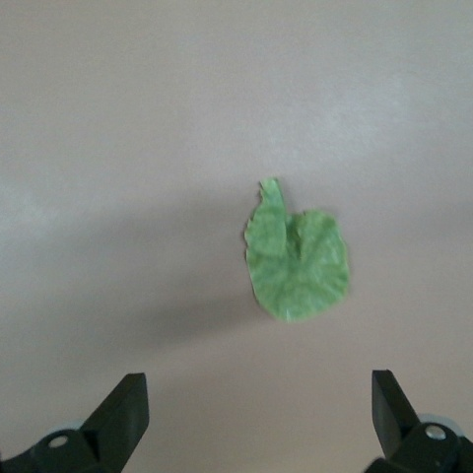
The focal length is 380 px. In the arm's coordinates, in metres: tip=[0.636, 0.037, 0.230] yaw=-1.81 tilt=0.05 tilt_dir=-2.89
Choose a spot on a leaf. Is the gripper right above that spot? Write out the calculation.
Leaf: at (296, 250)
Where the gripper would land: (268, 258)
Gap right in the image ≈ 0.029 m
Gap up in the image ≈ 0.008 m
Image right, in the arm's axes = (cos(yaw), sin(yaw)) = (cos(-1.81), sin(-1.81)) = (-0.237, -0.972)
Image up, in the arm's axes = (-sin(yaw), cos(yaw)) = (0.972, -0.237)
Move = gap right × image right + gap up × image up = 0.029 × (-0.237, -0.972) + 0.008 × (0.972, -0.237) = (0.001, -0.030) m
Target = tip + move = (0.636, 0.037) + (0.001, -0.030) = (0.637, 0.007) m
Distance to move = √(0.001² + (-0.030)²) = 0.030 m
Lined up (within 0.02 m)? 0.030 ≥ 0.02, so no
